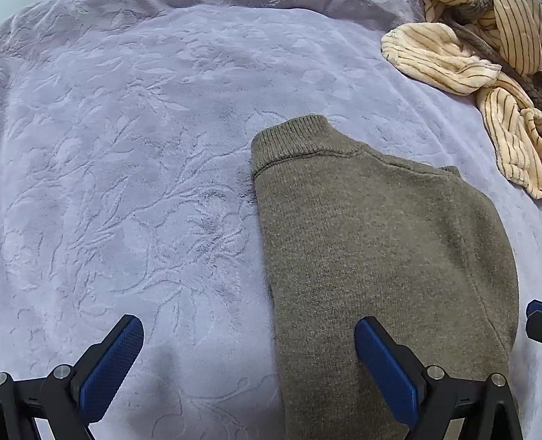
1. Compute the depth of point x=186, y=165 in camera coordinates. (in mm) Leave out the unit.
172
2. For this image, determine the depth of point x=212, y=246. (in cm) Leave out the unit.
15
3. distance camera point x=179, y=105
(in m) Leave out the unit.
0.19
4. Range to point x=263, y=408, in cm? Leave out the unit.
12
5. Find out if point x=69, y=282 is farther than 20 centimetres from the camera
no
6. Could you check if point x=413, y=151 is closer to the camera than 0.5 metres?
yes
